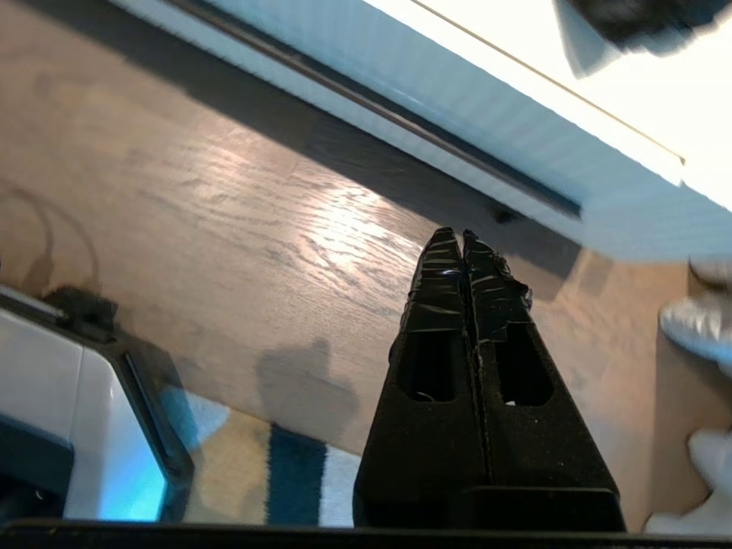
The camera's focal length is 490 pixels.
Give the depth of the handle at (381, 115) relative to the camera. Round it. Say it as you would aloud.
fifty-three centimetres
Depth to the point at (165, 49), please. Round it. Say it as you would aloud.
seventy-six centimetres
Estimate, in the real 3D scene, the distance from the handle at (381, 115) to the point at (215, 372). Round it. Say it as you would aloud.
forty-seven centimetres
What is the depth value of the point at (598, 351)? Round it. Say it as you would aloud.
eighty-one centimetres
Using depth, how far is the point at (74, 214) from the point at (476, 32)? Round it. Say it as you would aloud.
sixty-four centimetres
Please determine how far apart the point at (85, 156) and the point at (598, 351) are. Round it. Say it as you would aloud.
eighty-six centimetres
What's the range from the camera to the point at (215, 372)? Round it. Say it as you would aloud.
seventy-seven centimetres
